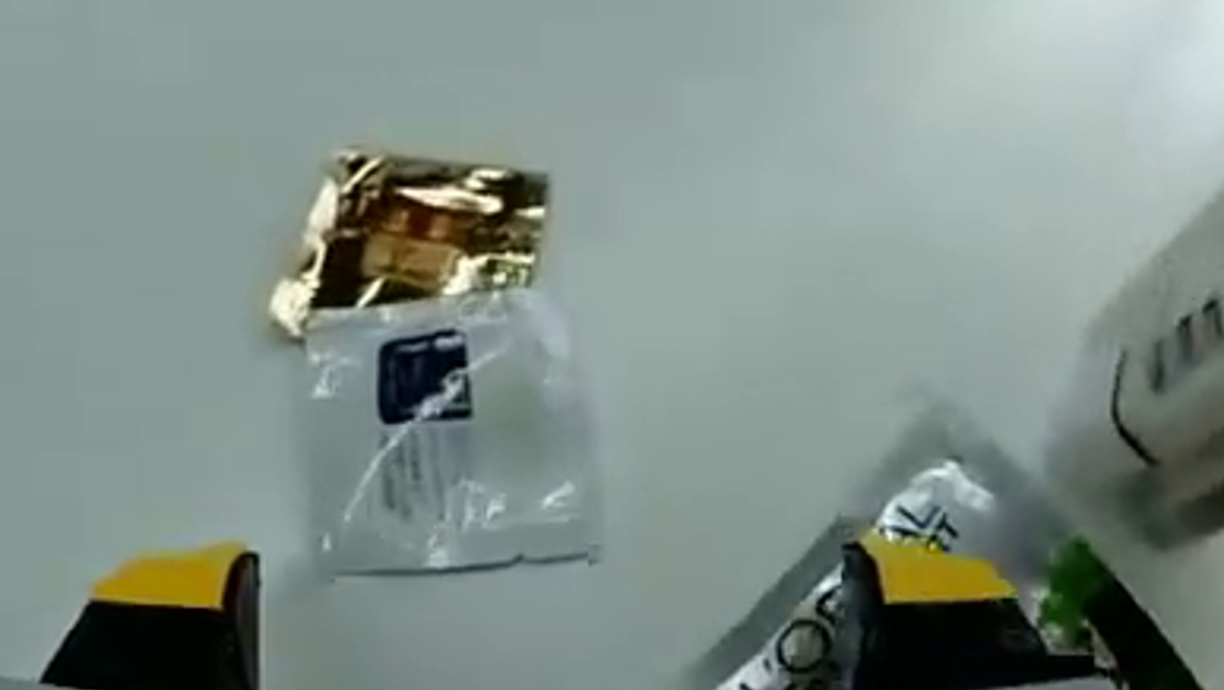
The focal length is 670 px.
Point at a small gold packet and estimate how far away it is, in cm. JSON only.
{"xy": [400, 226], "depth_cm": 18.0}
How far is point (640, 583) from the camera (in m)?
0.131
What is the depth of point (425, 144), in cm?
19.9
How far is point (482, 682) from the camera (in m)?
0.118
